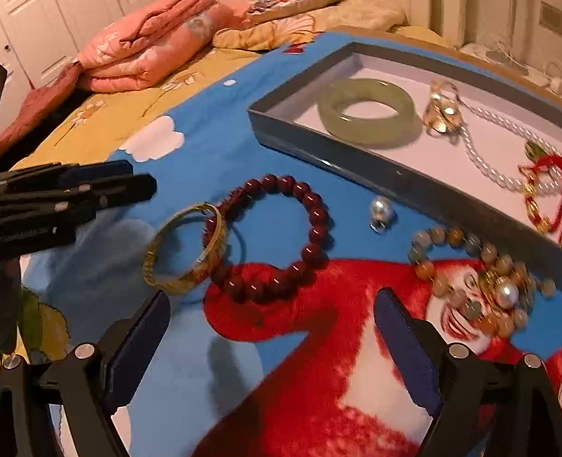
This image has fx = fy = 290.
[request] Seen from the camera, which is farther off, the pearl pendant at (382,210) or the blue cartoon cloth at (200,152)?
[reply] blue cartoon cloth
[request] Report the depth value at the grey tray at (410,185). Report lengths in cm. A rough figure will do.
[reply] 15
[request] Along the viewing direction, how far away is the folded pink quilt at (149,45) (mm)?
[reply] 755
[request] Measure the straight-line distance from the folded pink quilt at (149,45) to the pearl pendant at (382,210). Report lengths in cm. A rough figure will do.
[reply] 99
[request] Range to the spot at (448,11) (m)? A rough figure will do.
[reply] 0.61
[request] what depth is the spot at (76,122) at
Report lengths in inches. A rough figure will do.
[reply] 32
